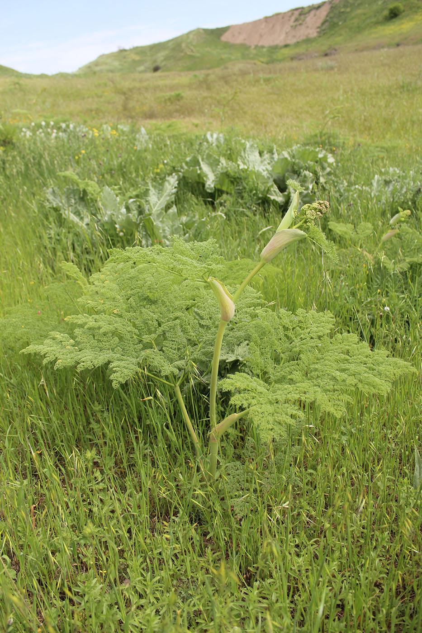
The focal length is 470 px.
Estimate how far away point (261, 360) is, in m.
1.107
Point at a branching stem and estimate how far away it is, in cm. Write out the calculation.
Location: (189, 426)
Edge pixels: (175, 384), (204, 473)
Size in pixels = √((204 − 175)² + (473 − 384)²) = 94 px
Physical size ≈ 24.3 cm
Depth = focal length × physical size / size in pixels = 470 × 24.3 / 94 = 121.5 cm
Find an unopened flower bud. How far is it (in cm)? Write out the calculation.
Location: (281, 242)
Edge pixels: (261, 257), (299, 229)
Size in pixels = √((299 − 261)² + (257 − 229)²) = 47 px
Physical size ≈ 9.8 cm
Depth = focal length × physical size / size in pixels = 470 × 9.8 / 47 = 98.0 cm
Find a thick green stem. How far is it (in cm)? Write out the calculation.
Location: (213, 380)
Edge pixels: (210, 474), (261, 260)
Size in pixels = √((261 − 210)² + (474 − 260)²) = 220 px
Physical size ≈ 53.6 cm
Depth = focal length × physical size / size in pixels = 470 × 53.6 / 220 = 114.5 cm
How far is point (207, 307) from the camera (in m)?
1.280
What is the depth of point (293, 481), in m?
1.232
